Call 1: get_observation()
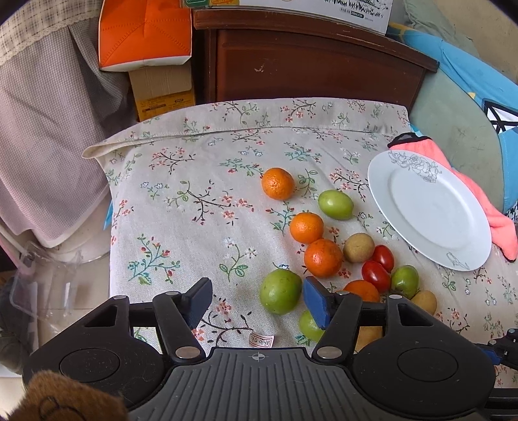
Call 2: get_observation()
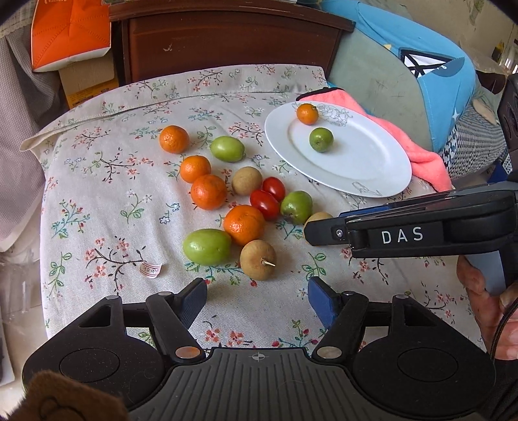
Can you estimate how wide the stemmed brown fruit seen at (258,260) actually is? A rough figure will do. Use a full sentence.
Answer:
The width of the stemmed brown fruit seen at (258,260) is 26 mm.
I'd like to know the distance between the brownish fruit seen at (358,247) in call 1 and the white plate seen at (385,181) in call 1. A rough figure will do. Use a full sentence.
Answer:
Measured in 3D, the distance from the brownish fruit seen at (358,247) in call 1 to the white plate seen at (385,181) in call 1 is 129 mm.
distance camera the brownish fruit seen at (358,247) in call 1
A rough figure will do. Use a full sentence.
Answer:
From where the picture was taken, the brownish fruit seen at (358,247) in call 1 is about 190 mm away.
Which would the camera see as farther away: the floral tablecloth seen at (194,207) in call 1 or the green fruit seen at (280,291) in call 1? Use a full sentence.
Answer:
Of the floral tablecloth seen at (194,207) in call 1 and the green fruit seen at (280,291) in call 1, the more remote from the camera is the floral tablecloth.
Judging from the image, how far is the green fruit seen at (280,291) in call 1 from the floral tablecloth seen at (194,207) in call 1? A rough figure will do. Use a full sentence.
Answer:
The 3D distance between the green fruit seen at (280,291) in call 1 and the floral tablecloth seen at (194,207) in call 1 comes to 123 mm.
